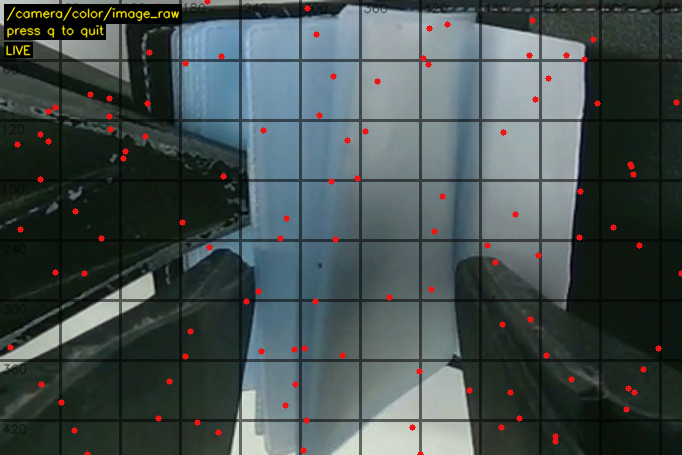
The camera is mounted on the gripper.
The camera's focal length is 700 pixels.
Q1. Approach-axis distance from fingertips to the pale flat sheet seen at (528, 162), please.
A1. 0.024 m

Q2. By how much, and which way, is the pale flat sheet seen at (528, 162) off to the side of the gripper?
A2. 0.039 m to the right

